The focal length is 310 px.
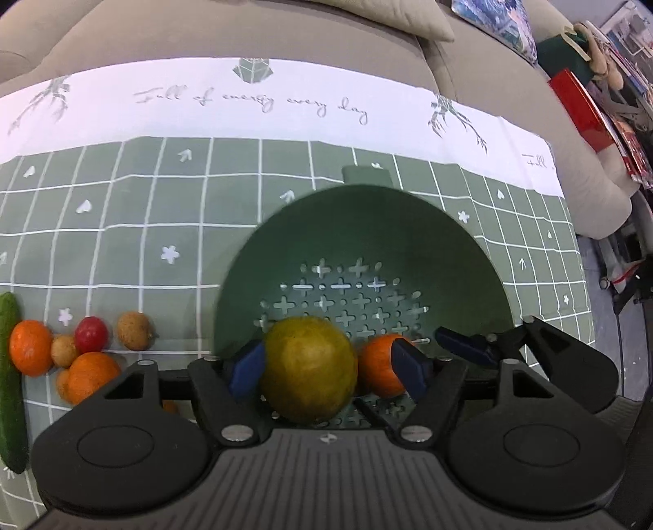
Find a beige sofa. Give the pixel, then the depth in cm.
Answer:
[245,33], 32.0 cm

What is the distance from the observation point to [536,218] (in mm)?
359

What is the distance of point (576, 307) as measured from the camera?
33.3cm

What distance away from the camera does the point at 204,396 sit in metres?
0.074

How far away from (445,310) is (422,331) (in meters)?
0.028

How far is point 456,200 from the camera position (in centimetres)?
31.1

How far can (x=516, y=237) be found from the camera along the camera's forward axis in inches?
13.05

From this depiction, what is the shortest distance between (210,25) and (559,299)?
0.632 metres

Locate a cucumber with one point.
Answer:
[10,383]

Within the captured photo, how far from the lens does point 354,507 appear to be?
0.041 m

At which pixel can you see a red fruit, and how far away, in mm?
(90, 333), 159 mm

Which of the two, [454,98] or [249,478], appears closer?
[249,478]

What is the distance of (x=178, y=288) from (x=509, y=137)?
0.524 metres

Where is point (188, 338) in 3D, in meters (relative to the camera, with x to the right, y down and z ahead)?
(-0.100, 0.048, 0.199)

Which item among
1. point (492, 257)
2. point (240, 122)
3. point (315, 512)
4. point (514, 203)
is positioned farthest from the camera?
point (514, 203)

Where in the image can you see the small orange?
(377, 367)

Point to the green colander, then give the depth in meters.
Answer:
(408, 228), 0.214 meters

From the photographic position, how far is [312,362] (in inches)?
6.26

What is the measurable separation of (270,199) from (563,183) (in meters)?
0.742

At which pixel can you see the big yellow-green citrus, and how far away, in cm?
[308,369], 15.7 cm

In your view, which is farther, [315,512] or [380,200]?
[380,200]

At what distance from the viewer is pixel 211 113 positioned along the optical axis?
264 mm

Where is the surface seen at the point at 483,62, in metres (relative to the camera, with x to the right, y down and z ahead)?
(0.349, -0.471, 0.491)
